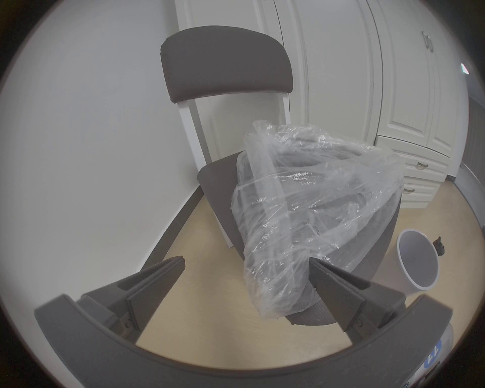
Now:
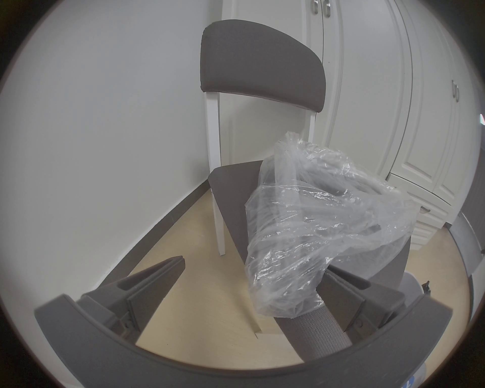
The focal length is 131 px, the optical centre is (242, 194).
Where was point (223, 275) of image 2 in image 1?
[235, 265]
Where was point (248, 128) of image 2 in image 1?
[228, 123]
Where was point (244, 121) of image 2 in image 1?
[223, 118]
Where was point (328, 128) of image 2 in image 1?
[304, 105]
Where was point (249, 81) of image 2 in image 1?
[213, 82]
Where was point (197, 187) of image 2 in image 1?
[196, 189]
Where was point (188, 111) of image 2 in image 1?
[170, 120]
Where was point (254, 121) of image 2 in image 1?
[232, 115]
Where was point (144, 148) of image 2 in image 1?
[137, 165]
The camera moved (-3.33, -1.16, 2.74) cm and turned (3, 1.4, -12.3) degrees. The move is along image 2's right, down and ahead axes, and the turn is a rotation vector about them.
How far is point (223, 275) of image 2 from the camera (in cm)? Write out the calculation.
In image 1: (235, 265)
Lens distortion: too large to triangulate
Estimated depth ≈ 48.4 cm
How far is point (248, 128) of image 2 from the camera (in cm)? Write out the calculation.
In image 1: (228, 123)
Lens distortion: too large to triangulate
Estimated depth ≈ 51.5 cm
